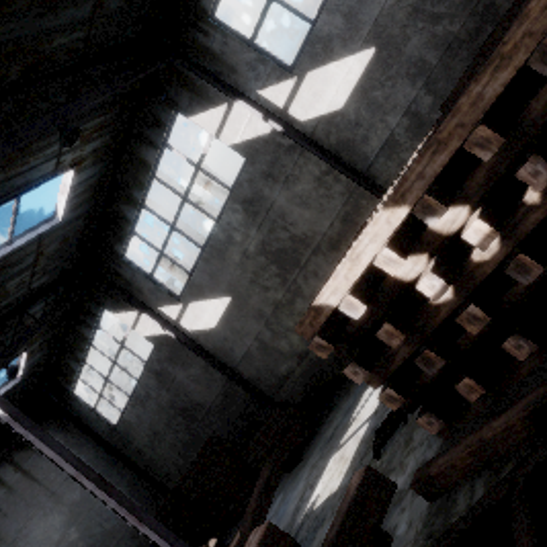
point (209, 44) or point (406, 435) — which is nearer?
point (406, 435)

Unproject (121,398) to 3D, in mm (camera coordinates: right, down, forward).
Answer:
(-10162, 8027, 45565)

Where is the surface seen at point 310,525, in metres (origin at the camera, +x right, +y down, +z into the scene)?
(0.58, 3.89, 11.09)

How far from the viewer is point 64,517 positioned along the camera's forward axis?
23121 millimetres

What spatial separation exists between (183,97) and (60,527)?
15719mm

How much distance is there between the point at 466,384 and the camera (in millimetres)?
6575

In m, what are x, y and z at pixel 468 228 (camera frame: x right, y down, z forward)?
(1.64, -0.41, 5.55)

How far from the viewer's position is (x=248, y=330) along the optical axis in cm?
1777

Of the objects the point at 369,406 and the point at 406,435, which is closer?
the point at 406,435

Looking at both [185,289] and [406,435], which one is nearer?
[406,435]

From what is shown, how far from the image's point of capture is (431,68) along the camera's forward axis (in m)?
11.3

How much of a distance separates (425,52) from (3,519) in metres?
19.7

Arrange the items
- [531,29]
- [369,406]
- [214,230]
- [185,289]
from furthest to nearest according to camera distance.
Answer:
1. [185,289]
2. [214,230]
3. [369,406]
4. [531,29]

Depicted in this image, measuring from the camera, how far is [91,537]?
23094 mm

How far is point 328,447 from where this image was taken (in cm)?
1376

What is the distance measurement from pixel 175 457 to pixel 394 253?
62.1ft

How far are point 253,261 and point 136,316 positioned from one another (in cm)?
526

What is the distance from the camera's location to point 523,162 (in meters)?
5.05

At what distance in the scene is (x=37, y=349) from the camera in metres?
21.4

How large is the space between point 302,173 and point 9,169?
597 centimetres

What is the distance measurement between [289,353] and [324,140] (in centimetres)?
645

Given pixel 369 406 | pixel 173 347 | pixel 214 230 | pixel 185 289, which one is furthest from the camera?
pixel 173 347

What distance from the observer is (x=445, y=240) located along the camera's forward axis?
606 centimetres
